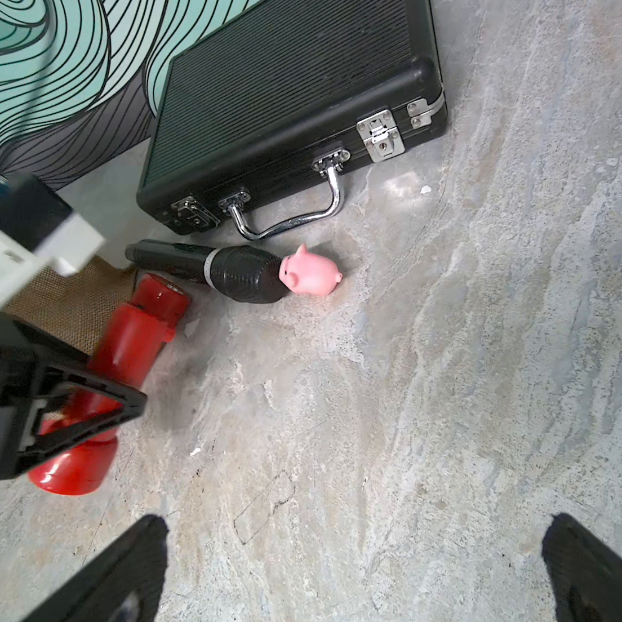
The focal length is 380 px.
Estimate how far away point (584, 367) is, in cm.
21.4
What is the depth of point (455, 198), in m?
0.29
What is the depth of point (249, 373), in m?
0.32
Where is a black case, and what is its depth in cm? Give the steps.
Location: (316, 74)
Edges: (137, 194), (431, 19)
Size in the image = √((431 - 137)² + (194 - 19)²) = 342 px
Actual size ≈ 29.4 cm
Depth = focal length × actual size / size in the image = 380 × 29.4 / 342 = 32.7 cm
